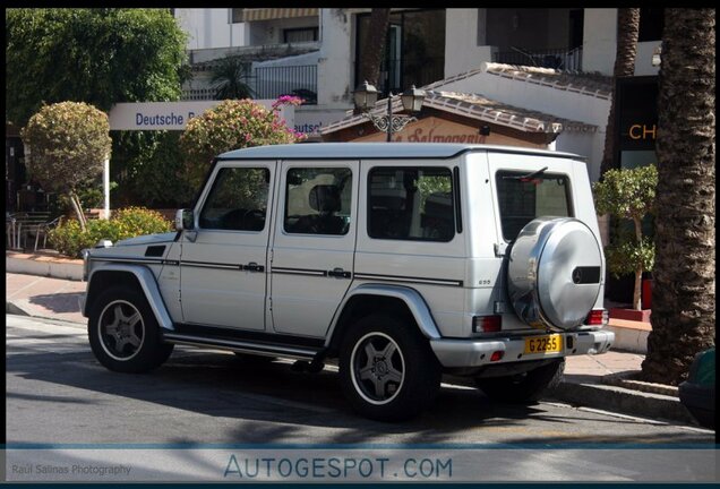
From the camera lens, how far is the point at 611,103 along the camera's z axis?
17734 mm

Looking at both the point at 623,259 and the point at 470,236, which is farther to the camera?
the point at 623,259

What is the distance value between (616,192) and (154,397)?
22.4ft

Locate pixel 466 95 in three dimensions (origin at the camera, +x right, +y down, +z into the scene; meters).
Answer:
(1.92, -2.67, 19.78)

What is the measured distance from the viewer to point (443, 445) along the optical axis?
7.77 metres

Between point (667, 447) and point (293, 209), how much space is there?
11.6ft

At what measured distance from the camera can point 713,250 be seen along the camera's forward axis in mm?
9672

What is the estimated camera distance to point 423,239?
8.42 metres

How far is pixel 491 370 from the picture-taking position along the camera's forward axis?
8461mm

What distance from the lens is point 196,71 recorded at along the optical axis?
29.0 metres

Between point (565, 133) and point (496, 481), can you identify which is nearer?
point (496, 481)

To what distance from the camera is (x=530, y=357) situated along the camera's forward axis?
8.45 m

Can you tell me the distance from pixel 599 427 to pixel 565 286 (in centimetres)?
125

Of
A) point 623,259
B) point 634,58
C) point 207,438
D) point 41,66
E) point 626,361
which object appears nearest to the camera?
point 207,438

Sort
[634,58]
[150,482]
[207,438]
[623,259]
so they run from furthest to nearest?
[634,58] > [623,259] > [207,438] > [150,482]

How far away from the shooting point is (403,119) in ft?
56.2

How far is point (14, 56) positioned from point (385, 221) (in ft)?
62.0

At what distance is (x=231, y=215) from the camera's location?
9.70m

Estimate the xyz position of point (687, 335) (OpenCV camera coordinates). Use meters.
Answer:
(2.87, 0.80, 9.65)

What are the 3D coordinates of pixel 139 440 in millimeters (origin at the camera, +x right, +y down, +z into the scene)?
(-1521, 1357, 7621)

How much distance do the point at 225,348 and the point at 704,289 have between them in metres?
4.18

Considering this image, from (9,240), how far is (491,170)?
53.9 ft

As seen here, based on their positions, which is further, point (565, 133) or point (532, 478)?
point (565, 133)
